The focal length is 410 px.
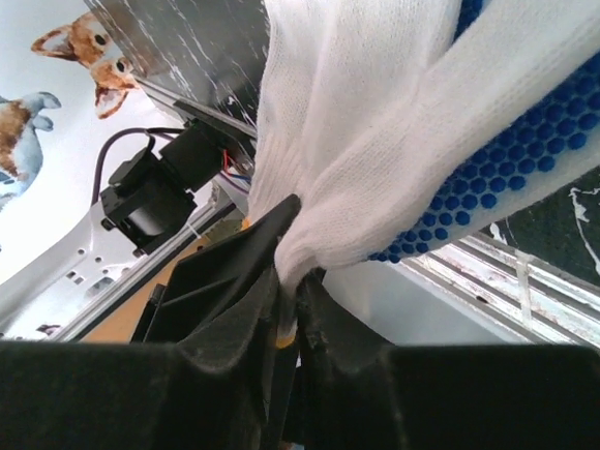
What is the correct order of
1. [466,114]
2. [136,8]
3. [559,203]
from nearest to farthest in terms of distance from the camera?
[466,114]
[559,203]
[136,8]

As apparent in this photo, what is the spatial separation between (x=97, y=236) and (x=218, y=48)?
0.826 ft

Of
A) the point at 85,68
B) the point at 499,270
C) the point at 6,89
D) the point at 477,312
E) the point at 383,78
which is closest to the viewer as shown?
the point at 383,78

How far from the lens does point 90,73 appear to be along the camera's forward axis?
2.130 ft

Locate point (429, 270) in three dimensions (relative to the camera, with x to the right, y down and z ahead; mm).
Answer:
(85, 30, 265)

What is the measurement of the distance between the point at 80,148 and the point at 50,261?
332mm

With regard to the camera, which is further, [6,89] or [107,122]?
[107,122]

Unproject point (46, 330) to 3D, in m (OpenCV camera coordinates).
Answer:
(-0.464, 0.193, 0.732)

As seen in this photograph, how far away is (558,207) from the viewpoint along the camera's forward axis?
0.446ft

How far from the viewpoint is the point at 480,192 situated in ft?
0.338

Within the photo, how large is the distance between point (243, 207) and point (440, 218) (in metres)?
0.671

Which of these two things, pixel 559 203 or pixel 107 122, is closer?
pixel 559 203

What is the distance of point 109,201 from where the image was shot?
0.425 meters

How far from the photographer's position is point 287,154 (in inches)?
6.21

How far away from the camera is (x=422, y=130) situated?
0.308ft

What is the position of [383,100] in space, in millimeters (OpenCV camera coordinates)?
(22, -33, 109)

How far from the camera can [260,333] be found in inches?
3.42

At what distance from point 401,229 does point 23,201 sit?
74.1cm

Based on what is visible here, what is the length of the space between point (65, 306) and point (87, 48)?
1.485 ft

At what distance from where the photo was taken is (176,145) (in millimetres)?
447

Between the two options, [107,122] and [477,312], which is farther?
[107,122]

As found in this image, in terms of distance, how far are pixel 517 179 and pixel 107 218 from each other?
1.317 ft

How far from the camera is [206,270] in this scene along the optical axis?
18.9cm
